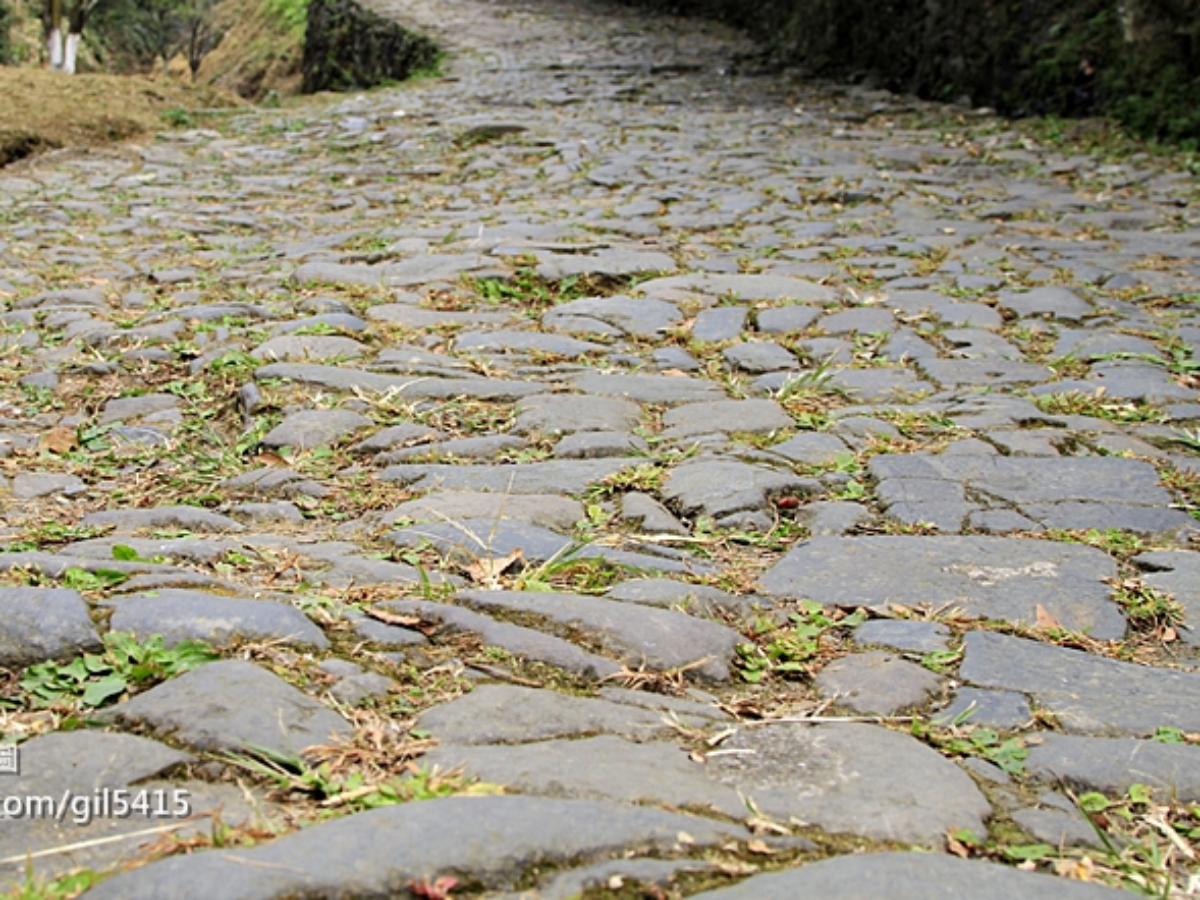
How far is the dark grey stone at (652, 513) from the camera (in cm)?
272.9
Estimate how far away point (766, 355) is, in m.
4.012
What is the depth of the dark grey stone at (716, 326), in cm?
441.0
